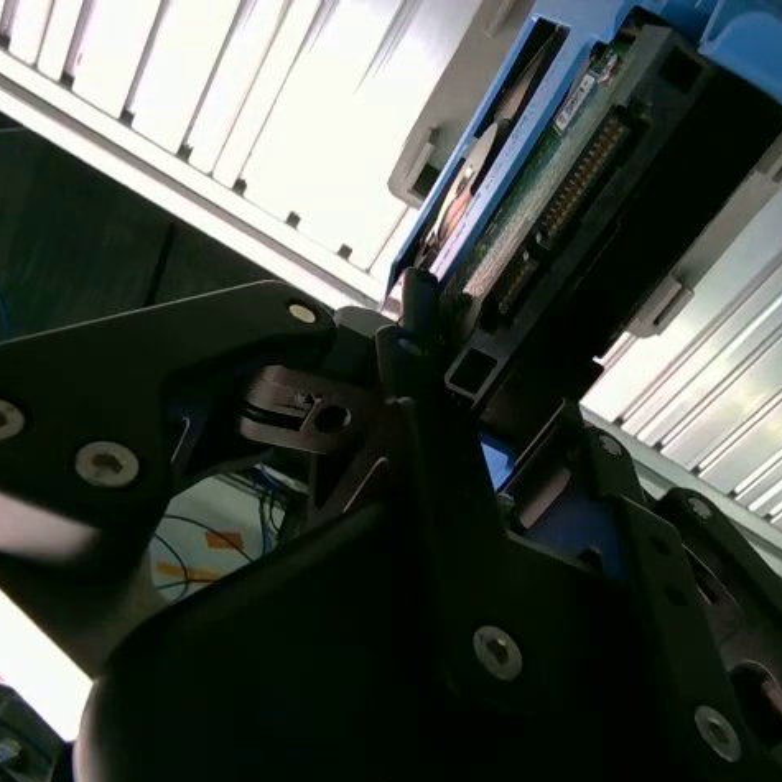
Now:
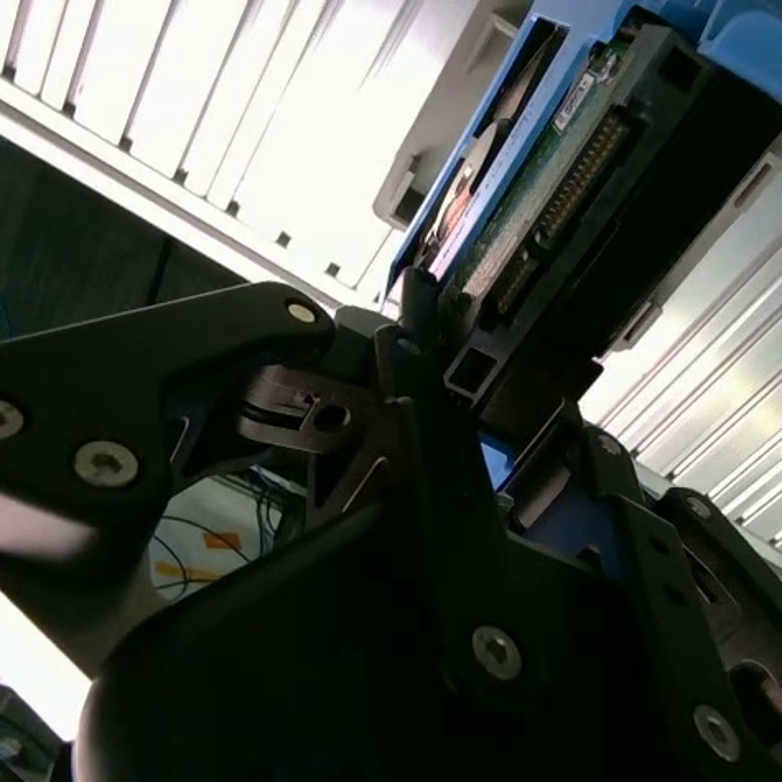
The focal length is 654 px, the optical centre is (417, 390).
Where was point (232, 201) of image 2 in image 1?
[239, 179]
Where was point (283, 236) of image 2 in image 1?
[293, 216]
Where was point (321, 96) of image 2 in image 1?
[334, 66]
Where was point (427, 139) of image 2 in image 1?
[445, 112]
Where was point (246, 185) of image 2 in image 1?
[253, 161]
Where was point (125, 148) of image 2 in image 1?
[127, 122]
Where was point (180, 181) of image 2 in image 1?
[184, 158]
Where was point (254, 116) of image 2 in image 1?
[262, 87]
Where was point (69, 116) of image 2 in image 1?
[68, 87]
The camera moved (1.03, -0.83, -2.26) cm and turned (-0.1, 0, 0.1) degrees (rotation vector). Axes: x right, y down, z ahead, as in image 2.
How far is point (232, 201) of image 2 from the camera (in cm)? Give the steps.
Same point in image 1: (239, 179)
Lens distortion: small
Corrected for the turn = (239, 179) rotated by (0.1, 0, -0.1) degrees = (239, 178)
Parallax in y = 178 − 201 = -23 px
Pixels from centre = 178 − 390 = -212 px
Depth = (focal length × move down − pixels from centre × move ahead) ÷ parallax = (654 × (-0.83) − (-212) × (-2.26)) ÷ (-23) = (-542.82 − 479.12) ÷ (-23) = -1021.94 ÷ (-23) = 44.4 cm
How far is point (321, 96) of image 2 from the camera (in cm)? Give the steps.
Same point in image 1: (334, 66)
Lens distortion: small
Corrected for the turn = (334, 66) rotated by (0.1, 0, -0.1) degrees = (333, 65)
Parallax in y = 65 − 96 = -31 px
Pixels from centre = 65 − 390 = -325 px
Depth = (focal length × move down − pixels from centre × move ahead) ÷ parallax = (654 × (-0.83) − (-325) × (-2.26)) ÷ (-31) = (-542.82 − 734.5) ÷ (-31) = -1277.32 ÷ (-31) = 41.2 cm
